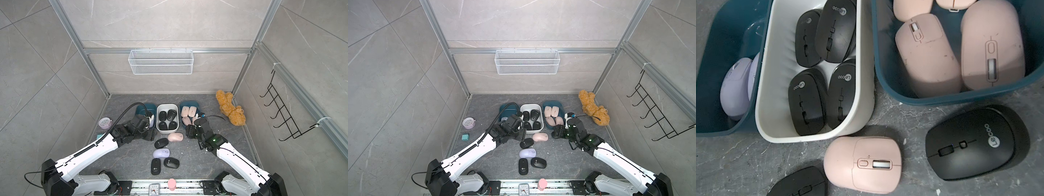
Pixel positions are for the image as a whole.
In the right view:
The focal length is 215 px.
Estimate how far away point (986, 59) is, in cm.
21.6
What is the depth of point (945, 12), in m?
0.28
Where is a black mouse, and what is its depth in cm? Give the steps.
Position in the image: (977, 143)
Opposite edges: (927, 159), (1015, 129)
Apparent span = √((1015 - 927)² + (159 - 129)²) = 93 px
Physical span ≈ 8.9 cm
Distance from the camera = focal length × physical span / apparent span = 215 × 8.9 / 93 = 20.6 cm
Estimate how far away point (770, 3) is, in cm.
34.2
